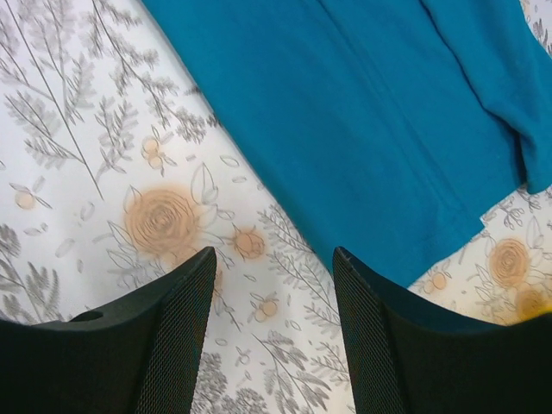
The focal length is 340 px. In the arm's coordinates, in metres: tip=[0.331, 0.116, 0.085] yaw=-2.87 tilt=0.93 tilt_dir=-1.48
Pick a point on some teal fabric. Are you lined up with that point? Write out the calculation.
Teal fabric: at (384, 116)
Going straight down, the gripper lands at: (247, 243)
Offset right in the image: about 0.094 m
Offset up in the image: about 0.089 m
Image right, in the arm's axes = (cos(yaw), sin(yaw)) = (cos(-2.87), sin(-2.87)) = (-0.963, -0.268)
Image up, in the arm's axes = (-sin(yaw), cos(yaw)) = (0.268, -0.963)
Move = offset right * image right + offset up * image up = 0.094 * (-0.963, -0.268) + 0.089 * (0.268, -0.963) = (-0.067, -0.111) m
Target = tip + move = (0.331, 0.116) + (-0.067, -0.111) = (0.264, 0.005) m
Distance to move = sqrt((-0.067)^2 + (-0.111)^2) = 0.130 m
Lined up (within 0.02 m)? 0.130 >= 0.02, so no
